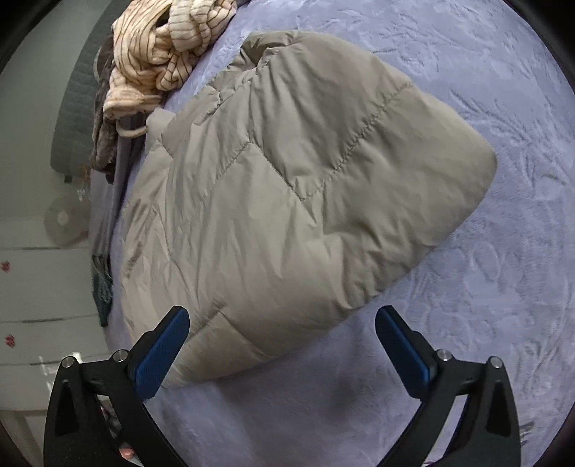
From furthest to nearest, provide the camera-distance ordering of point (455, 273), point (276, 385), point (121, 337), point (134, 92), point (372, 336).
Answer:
1. point (121, 337)
2. point (134, 92)
3. point (276, 385)
4. point (372, 336)
5. point (455, 273)

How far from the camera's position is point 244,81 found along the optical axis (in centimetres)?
14.8

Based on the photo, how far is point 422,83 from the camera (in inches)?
4.23

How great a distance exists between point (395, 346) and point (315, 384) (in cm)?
10.8

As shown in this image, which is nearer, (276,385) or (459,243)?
(459,243)

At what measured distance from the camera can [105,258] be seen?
0.67 m

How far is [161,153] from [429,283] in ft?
0.99

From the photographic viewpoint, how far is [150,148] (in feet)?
0.73

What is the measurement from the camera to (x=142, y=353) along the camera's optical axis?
0.201ft

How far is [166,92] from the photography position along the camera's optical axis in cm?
39.3

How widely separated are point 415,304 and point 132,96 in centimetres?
56.2

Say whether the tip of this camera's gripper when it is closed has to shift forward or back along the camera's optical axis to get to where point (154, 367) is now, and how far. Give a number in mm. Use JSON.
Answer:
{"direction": "back", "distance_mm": 66}

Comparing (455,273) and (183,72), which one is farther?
(183,72)

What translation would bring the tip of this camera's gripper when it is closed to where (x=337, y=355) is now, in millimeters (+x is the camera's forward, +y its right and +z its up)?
(18, 38, -48)

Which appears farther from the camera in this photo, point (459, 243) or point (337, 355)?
point (337, 355)

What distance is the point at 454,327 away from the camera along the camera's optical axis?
4.08 inches

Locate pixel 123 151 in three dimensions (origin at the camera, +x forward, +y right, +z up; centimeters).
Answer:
(42.6, -42.8, 24.1)

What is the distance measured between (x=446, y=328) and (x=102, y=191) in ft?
4.05

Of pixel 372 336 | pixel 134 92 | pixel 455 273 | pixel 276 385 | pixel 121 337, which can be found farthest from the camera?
pixel 121 337

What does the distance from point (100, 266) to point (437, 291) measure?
3.323 ft

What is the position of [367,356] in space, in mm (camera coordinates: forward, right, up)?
(134, 59, -81)

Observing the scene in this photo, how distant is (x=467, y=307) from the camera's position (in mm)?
100

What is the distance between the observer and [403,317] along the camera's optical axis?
125 mm

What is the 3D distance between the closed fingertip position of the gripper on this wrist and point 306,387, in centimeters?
9.4

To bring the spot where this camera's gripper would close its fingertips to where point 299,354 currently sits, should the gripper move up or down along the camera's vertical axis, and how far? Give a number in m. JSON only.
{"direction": "down", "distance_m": 0.055}

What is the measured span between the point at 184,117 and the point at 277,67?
133 millimetres

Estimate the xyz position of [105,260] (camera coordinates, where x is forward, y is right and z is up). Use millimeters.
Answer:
(661, -724, -72)
